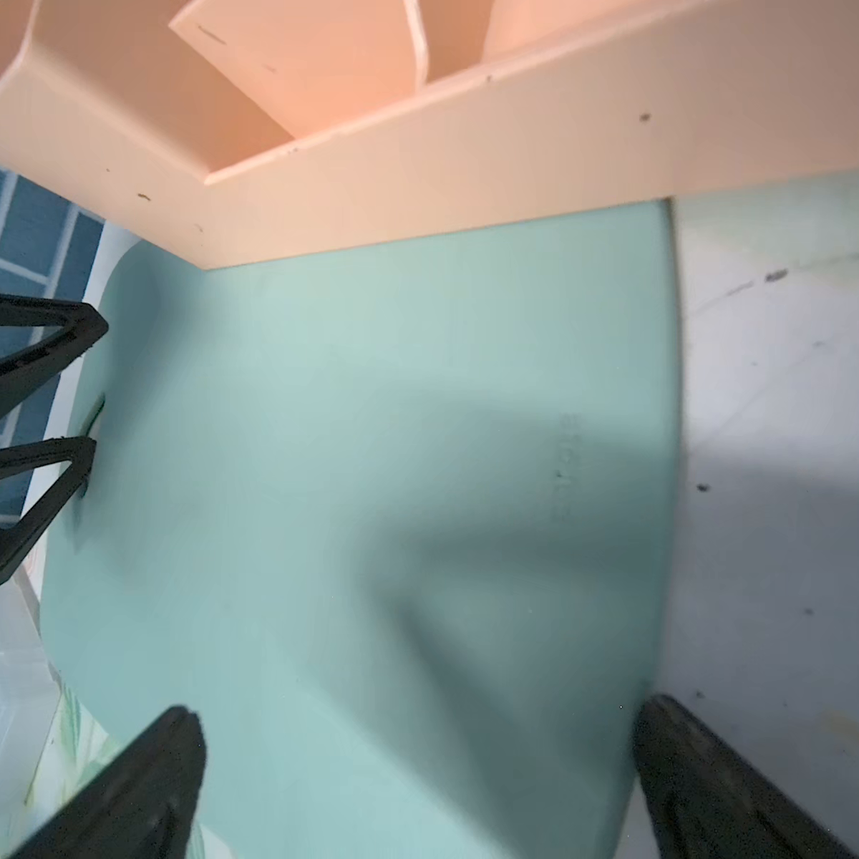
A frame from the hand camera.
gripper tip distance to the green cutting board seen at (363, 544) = 4.9 centimeters
